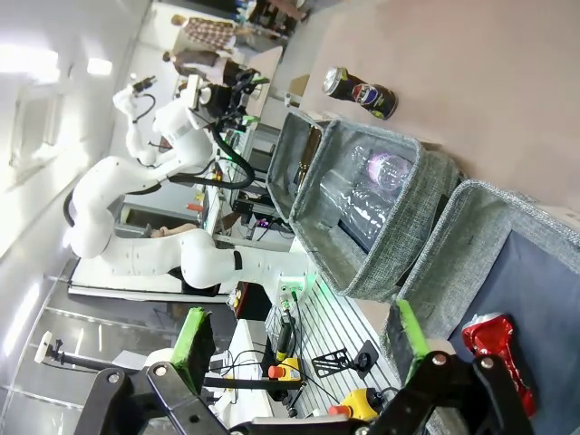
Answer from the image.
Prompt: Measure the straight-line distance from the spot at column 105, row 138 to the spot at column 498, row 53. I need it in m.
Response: 5.229m.

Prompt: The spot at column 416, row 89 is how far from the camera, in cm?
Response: 50.9cm.

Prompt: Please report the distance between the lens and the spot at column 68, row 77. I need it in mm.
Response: 2716mm.

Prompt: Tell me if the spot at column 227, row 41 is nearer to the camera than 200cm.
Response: No.

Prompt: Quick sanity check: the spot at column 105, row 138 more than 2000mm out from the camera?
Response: Yes.

